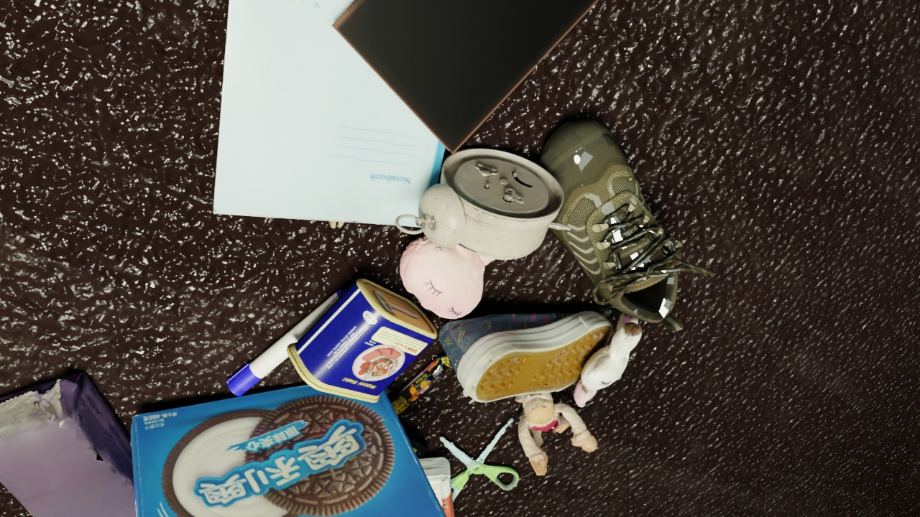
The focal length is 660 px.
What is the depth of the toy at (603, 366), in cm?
71.1
